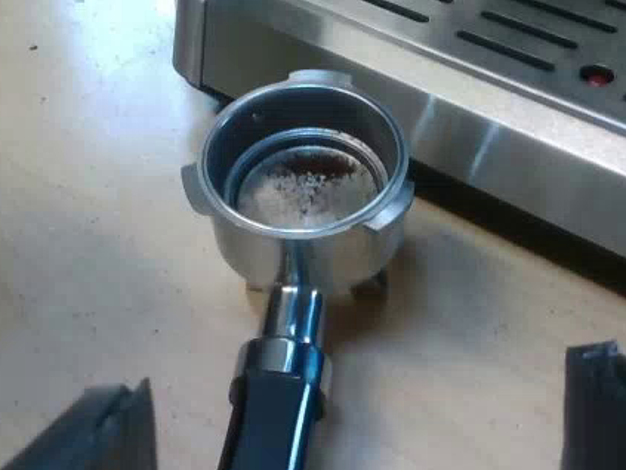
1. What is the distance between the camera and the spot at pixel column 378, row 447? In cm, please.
25.9
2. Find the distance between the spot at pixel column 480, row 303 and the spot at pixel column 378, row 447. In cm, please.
6.3
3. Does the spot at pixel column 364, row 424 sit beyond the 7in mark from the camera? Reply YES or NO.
YES
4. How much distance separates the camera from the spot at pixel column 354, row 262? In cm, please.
24.4
